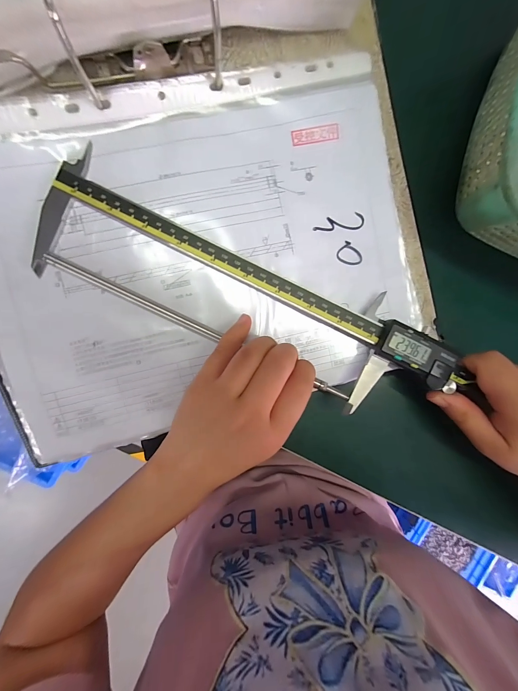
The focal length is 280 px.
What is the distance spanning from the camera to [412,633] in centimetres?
16.5

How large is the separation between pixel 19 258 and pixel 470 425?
1.130ft

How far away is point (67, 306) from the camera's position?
7.70 inches

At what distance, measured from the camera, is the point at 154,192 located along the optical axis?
0.19 m

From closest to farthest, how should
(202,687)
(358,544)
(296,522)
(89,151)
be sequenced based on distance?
1. (202,687)
2. (89,151)
3. (358,544)
4. (296,522)

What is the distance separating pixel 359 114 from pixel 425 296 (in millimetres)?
149

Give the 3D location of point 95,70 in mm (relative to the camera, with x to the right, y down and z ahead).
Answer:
(-115, -193, 194)

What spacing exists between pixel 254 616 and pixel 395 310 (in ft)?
0.77

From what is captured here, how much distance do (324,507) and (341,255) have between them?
0.24m

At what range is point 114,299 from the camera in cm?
19.9

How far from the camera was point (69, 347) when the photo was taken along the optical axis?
0.20 m

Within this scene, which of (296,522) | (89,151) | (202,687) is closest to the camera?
(202,687)

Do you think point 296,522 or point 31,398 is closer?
point 31,398

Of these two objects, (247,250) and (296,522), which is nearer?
(247,250)

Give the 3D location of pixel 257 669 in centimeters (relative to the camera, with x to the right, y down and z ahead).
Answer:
(-0.1, 18.2, 15.5)

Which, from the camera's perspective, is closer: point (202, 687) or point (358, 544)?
point (202, 687)

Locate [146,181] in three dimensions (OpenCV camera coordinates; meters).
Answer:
(-0.079, -0.115, 0.194)

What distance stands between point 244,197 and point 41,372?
0.19 m

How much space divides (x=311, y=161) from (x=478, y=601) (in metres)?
0.34

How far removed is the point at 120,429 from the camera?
0.21m

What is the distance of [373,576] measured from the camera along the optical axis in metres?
0.19

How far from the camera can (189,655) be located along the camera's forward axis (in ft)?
0.57

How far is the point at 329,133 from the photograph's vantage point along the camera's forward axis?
0.20m
